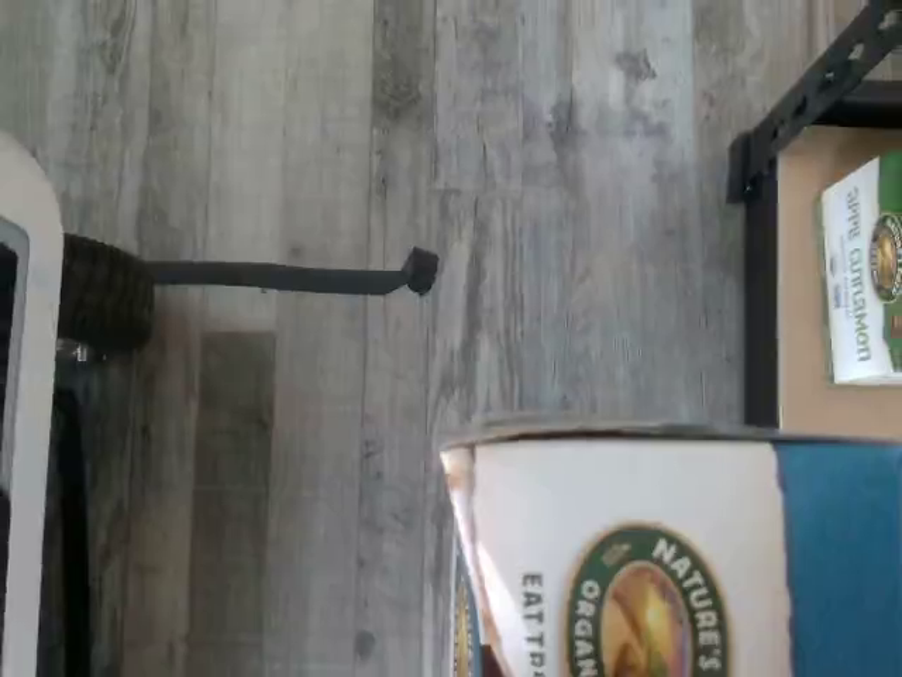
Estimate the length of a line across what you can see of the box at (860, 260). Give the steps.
Physical size ≈ 12.7 cm
Endpoints: (860, 167), (860, 384)
Apparent size = 384 - 167 = 217 px
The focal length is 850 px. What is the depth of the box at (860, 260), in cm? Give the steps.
Depth = focal length · physical size / apparent size = 850 · 12.7 / 217 = 49.7 cm
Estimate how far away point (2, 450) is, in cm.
35.6
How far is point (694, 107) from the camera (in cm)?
65.4
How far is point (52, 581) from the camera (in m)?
0.602
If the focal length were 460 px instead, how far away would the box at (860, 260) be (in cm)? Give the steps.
Depth = focal length · physical size / apparent size = 460 · 12.7 / 217 = 26.9 cm
